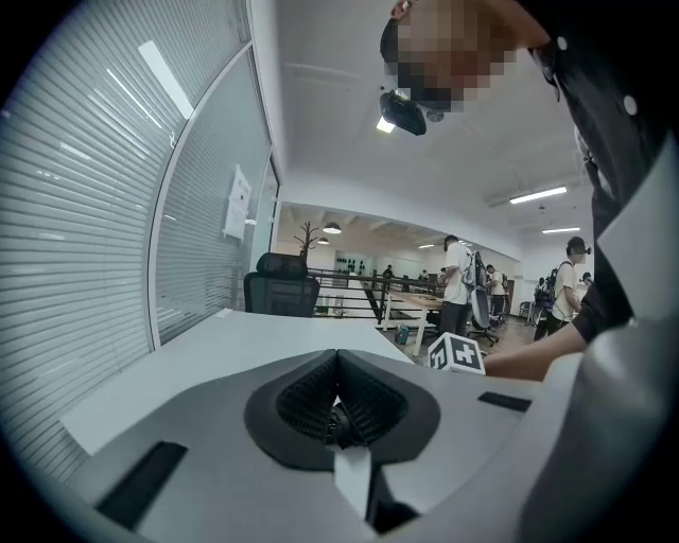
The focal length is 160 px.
Q1. what is distance of point (195, 227) to the camera
Report lengths in metres.
A1. about 0.56 m

Q2. Am I right that point (309, 304) is closer to the camera than point (273, 160), or not?
A2. yes

Q3. depth of point (277, 193)
Report lengths in metres.
A3. about 2.12 m

Q4. what is distance of point (193, 225) to the camera
Report lengths in metres.
A4. about 0.54 m

